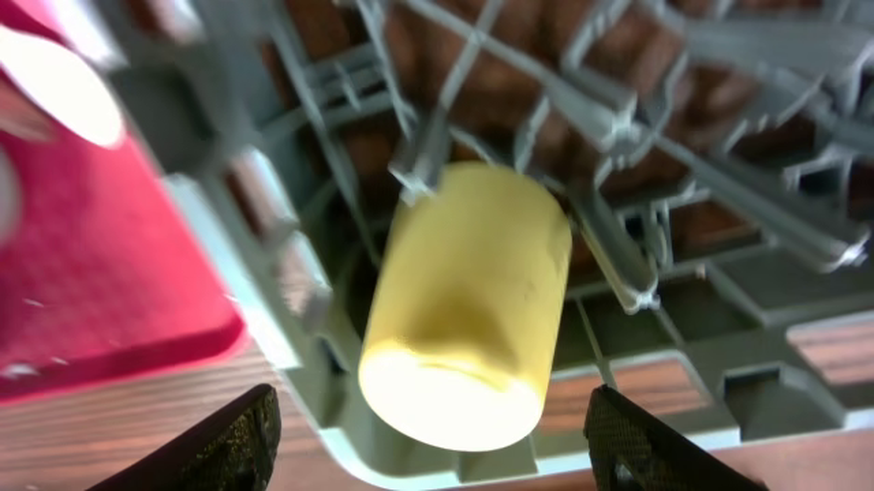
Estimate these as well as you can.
The true width of the yellow cup near (464, 307) is 64 mm.
Relative to the camera, the yellow cup near (464, 307) sits at a depth of 136 mm.
In real life, the yellow cup near (464, 307) is about 101 mm long.
